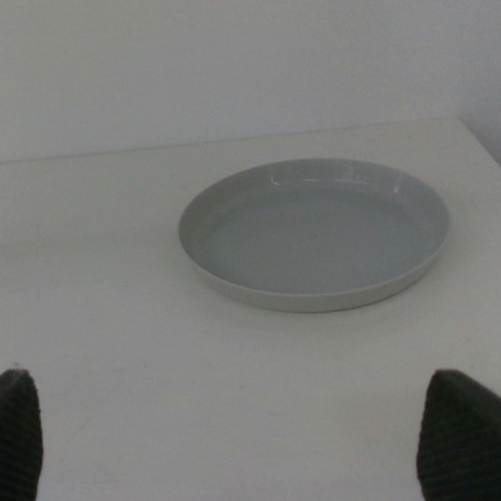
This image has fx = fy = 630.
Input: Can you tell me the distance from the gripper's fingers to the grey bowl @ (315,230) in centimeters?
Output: 34.9
